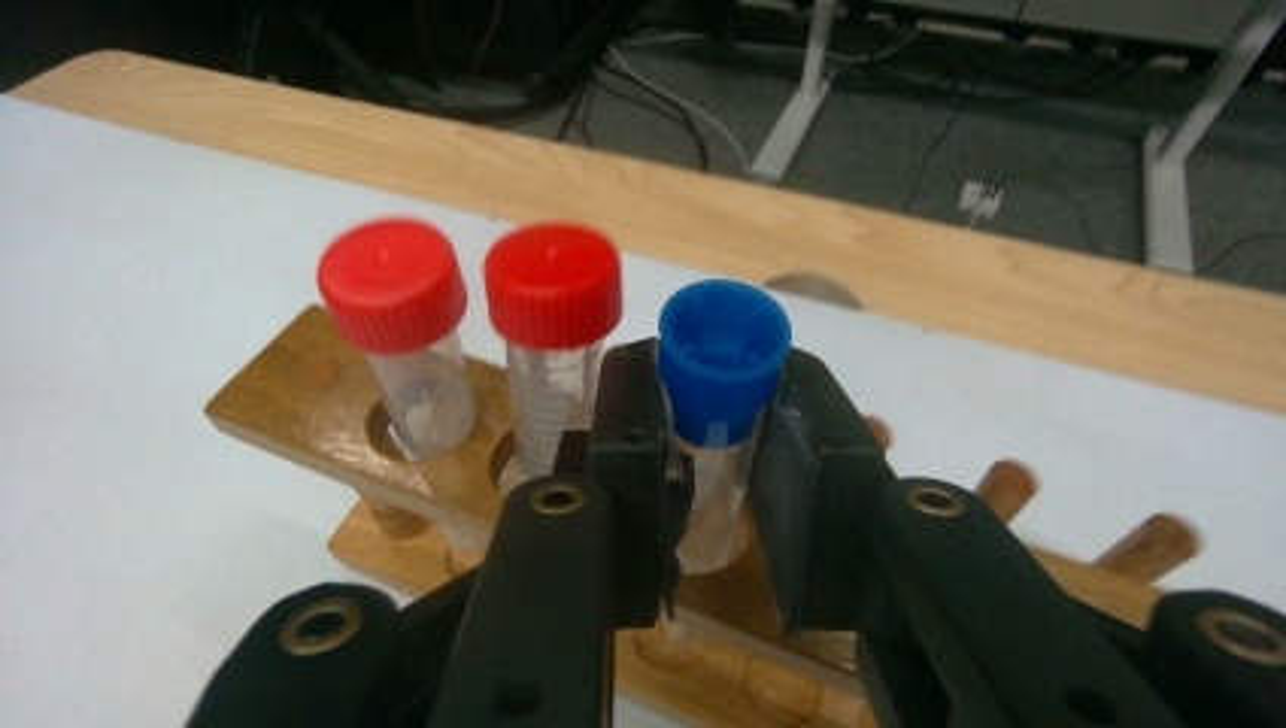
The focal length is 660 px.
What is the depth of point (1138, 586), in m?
0.093
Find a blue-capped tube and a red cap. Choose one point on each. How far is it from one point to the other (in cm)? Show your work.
Blue-capped tube: pixel (726, 326), depth ≈ 8.5 cm
Red cap: pixel (389, 280), depth ≈ 9.7 cm
Difference across the image ≈ 4.9 cm
Depth difference = 9.7 − 8.5 = 1.2 cm
Straight-line distance = √(difference across the image² + depth difference²) = √(4.9² + 1.2²) = 5.0 cm
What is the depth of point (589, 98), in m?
1.637
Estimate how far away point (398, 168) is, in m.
0.380
